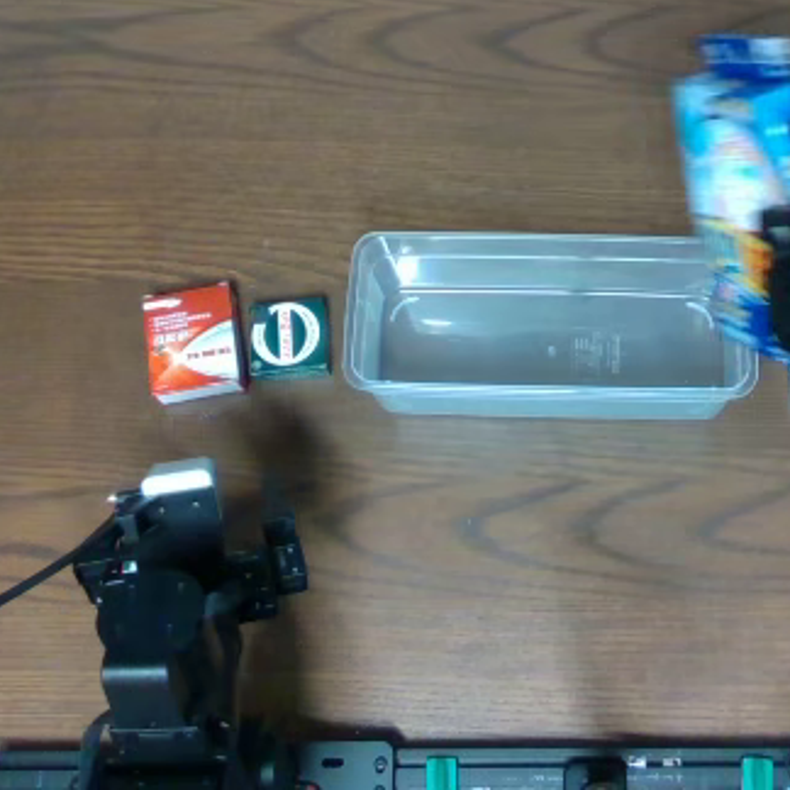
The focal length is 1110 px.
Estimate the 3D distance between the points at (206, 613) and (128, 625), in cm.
4.0
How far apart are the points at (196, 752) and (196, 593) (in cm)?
9.0
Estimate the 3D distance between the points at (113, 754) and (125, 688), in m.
0.07
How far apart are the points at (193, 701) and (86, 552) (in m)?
0.15
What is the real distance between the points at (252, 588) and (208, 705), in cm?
10.1
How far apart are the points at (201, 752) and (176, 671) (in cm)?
5.8
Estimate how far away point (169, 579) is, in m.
0.62
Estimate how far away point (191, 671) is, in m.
0.61
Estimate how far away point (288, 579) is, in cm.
76.2
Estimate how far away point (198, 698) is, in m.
0.62
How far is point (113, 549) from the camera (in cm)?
71.3
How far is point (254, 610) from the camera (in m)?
0.74
